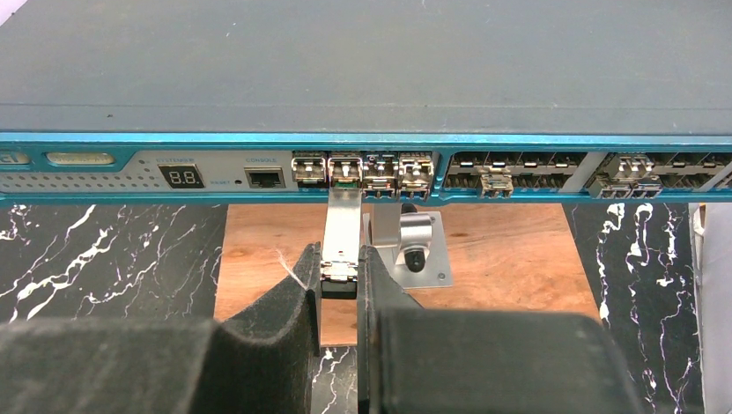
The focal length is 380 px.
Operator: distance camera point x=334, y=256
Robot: about 13.5 centimetres
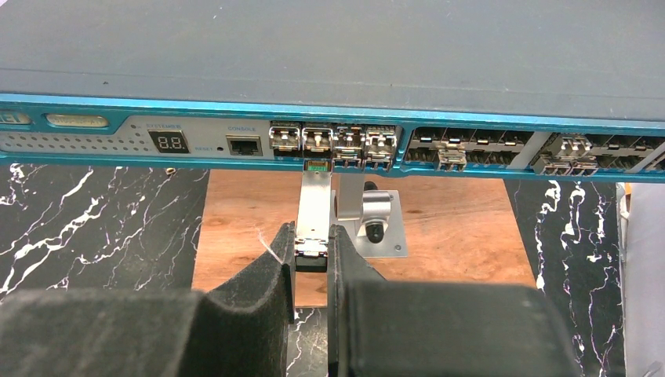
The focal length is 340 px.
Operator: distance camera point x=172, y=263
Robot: about 42.9 centimetres
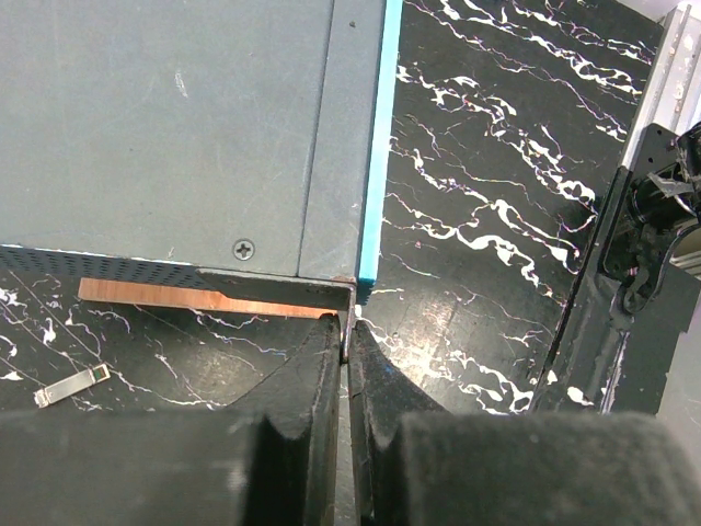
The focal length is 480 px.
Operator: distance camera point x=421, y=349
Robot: about 44.5 centimetres
